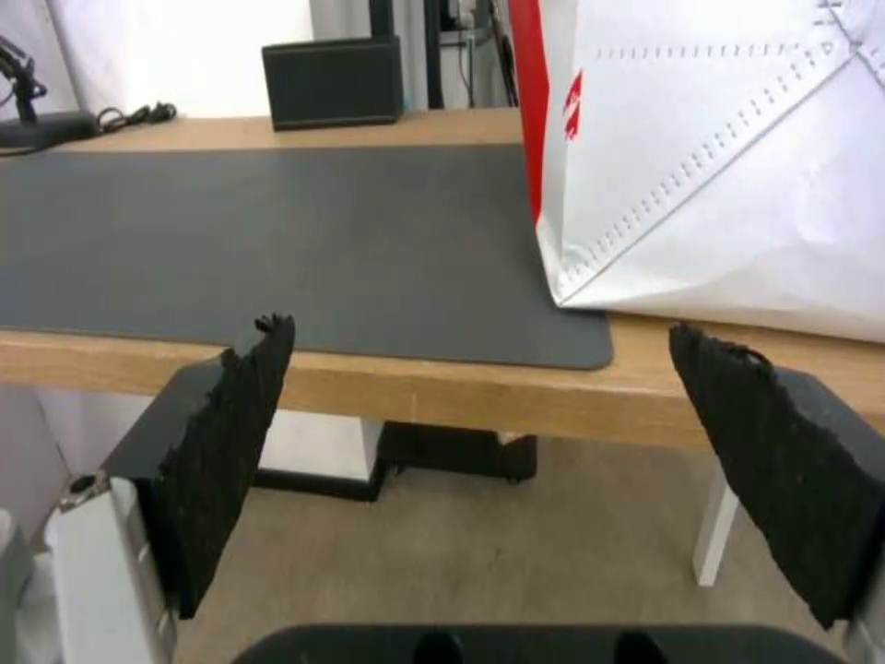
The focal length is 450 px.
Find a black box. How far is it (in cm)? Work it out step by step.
Position in the image: (342, 81)
Endpoints: (268, 88), (401, 78)
Apparent size = √((401 - 268)² + (88 - 78)²) = 133 px
Physical size ≈ 21.0 cm
Depth = focal length · physical size / apparent size = 450 · 21.0 / 133 = 71.1 cm
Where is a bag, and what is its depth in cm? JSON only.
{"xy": [705, 136], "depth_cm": 19.1}
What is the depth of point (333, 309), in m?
0.265
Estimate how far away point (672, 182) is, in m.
0.201
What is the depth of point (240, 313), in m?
0.269
